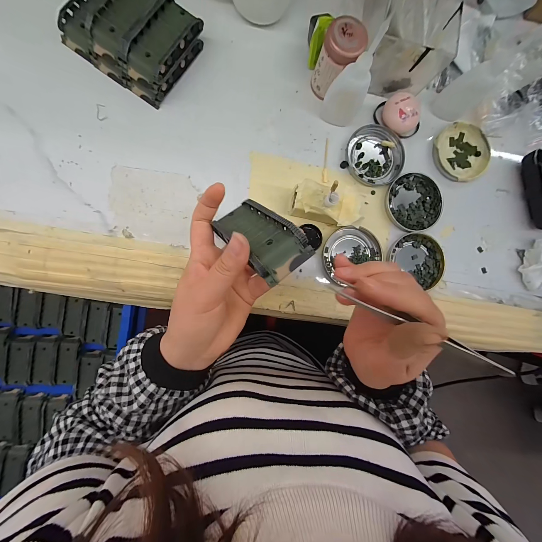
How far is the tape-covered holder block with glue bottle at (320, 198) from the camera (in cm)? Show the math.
Opposite edges: (292, 200), (363, 216)
Physical size ≈ 8.8 cm
Apparent size = √((363 − 292)² + (216 − 200)²) = 73 px
Focal length ≈ 230 px
Depth = focal length × physical size ÷ apparent size = 230 × 8.8 ÷ 73 = 27.7 cm
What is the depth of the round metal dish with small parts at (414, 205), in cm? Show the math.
Opposite edges: (413, 172), (413, 231)
Physical size ≈ 8.0 cm
Apparent size = 231 − 172 = 59 px
Depth = focal length × physical size ÷ apparent size = 230 × 8.0 ÷ 59 = 31.2 cm
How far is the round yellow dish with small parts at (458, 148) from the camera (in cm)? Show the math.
Opposite edges: (460, 121), (460, 182)
Physical size ≈ 8.5 cm
Apparent size = 182 − 121 = 61 px
Depth = focal length × physical size ÷ apparent size = 230 × 8.5 ÷ 61 = 32.0 cm
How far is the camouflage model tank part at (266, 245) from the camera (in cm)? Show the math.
Opposite edges: (235, 208), (296, 269)
Physical size ≈ 7.1 cm
Apparent size = √((296 − 235)² + (269 − 208)²) = 86 px
Depth = focal length × physical size ÷ apparent size = 230 × 7.1 ÷ 86 = 19.0 cm
